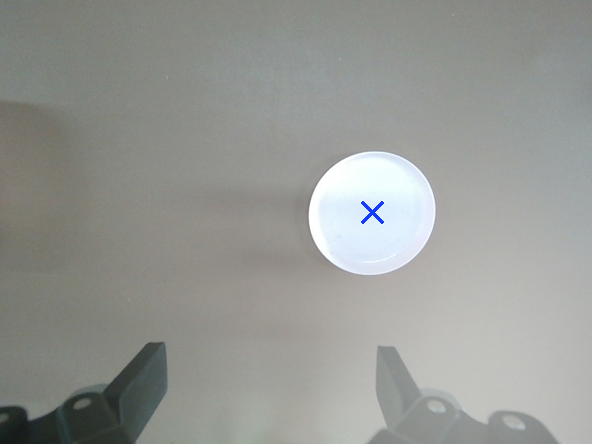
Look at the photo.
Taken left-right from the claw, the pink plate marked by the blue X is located 4.9 inches to the right.
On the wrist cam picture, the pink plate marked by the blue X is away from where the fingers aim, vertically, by 1.2 inches up.
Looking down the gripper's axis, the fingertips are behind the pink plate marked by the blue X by 14.8 inches.
